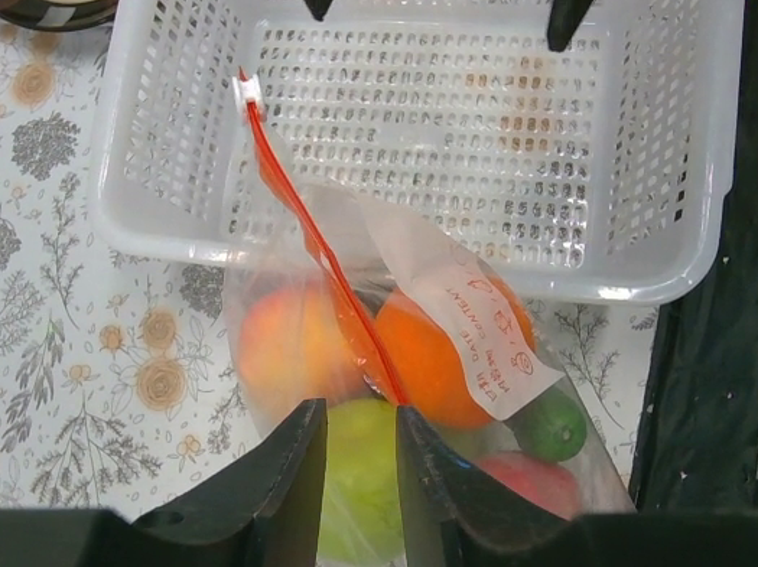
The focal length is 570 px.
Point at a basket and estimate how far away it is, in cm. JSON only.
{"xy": [575, 165], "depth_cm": 39.6}
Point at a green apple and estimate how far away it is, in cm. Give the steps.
Location: (361, 511)
Edge pixels: (361, 400), (361, 566)
Apparent size = 566 - 400 = 166 px
Actual size ≈ 7.0 cm
Depth = focal length · actual size / apparent size = 570 · 7.0 / 166 = 24.0 cm
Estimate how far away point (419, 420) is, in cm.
12.9
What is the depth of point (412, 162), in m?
0.415
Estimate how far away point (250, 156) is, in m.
0.433
